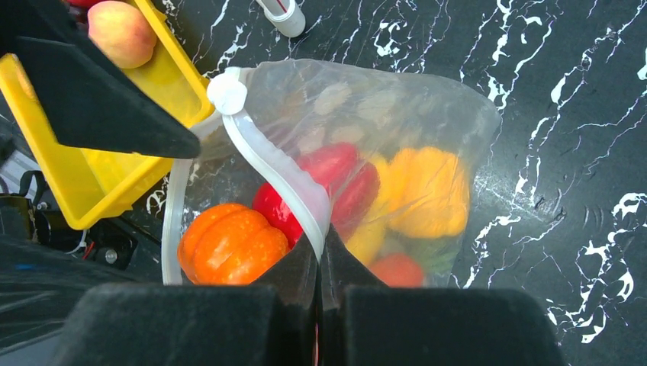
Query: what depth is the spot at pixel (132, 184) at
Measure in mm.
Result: The camera is 391 millimeters from the spot at pixel (132, 184).
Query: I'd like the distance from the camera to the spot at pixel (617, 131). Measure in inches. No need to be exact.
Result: Depth: 12 inches.
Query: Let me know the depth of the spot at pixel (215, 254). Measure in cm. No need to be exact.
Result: 19 centimeters from the camera.
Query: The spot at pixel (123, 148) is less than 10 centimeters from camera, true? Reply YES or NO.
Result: NO
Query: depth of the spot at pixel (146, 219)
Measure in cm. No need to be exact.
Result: Looks like 45 centimeters.
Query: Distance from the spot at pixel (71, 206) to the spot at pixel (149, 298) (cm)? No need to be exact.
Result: roughly 49 centimeters
